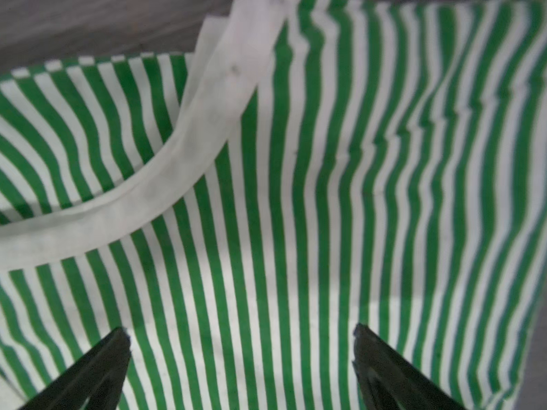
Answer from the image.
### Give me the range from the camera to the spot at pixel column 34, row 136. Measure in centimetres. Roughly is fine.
8 cm.

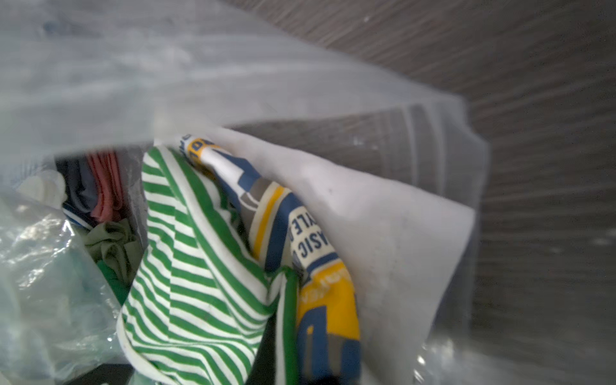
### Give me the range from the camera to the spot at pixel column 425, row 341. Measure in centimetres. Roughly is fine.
8 cm.

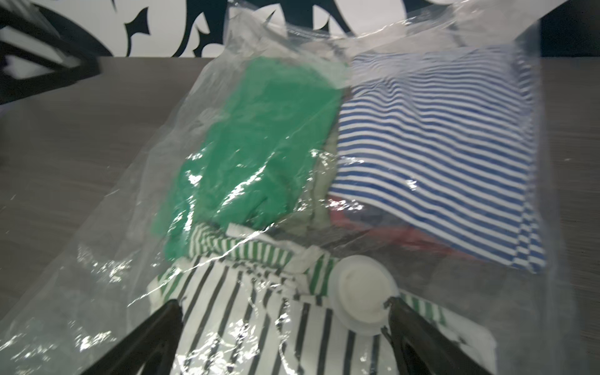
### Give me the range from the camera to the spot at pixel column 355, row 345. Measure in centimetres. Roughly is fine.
16 cm.

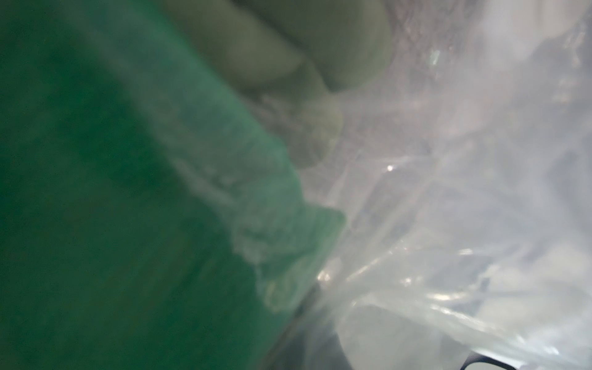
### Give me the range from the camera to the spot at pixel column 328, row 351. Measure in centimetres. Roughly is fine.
6 cm.

